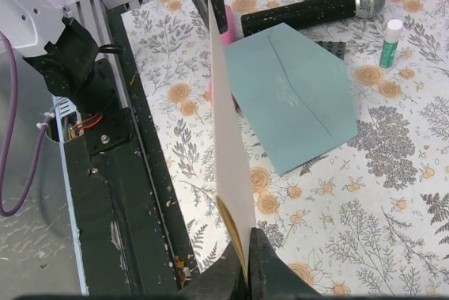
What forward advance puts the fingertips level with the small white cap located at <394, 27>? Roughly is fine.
Roughly 372 mm
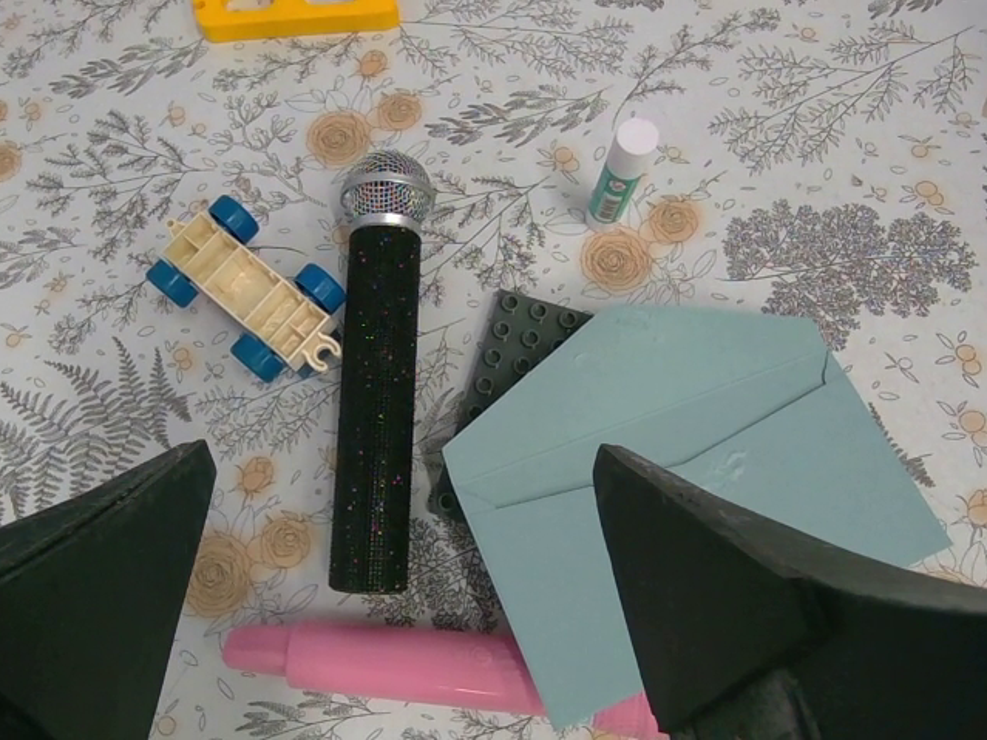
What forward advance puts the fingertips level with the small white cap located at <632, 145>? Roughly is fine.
Roughly 194 mm
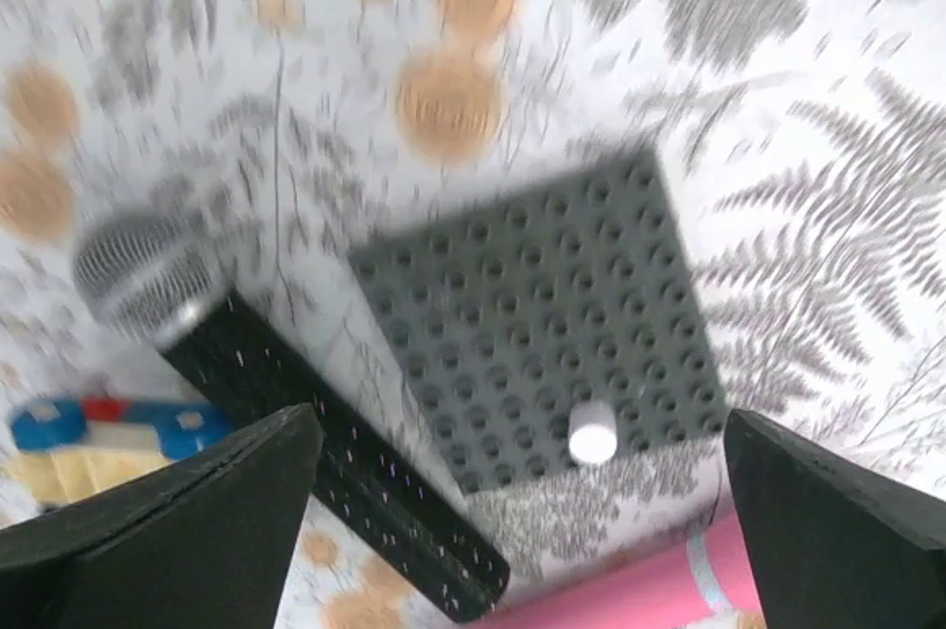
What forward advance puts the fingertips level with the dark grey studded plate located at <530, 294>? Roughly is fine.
Roughly 112 mm
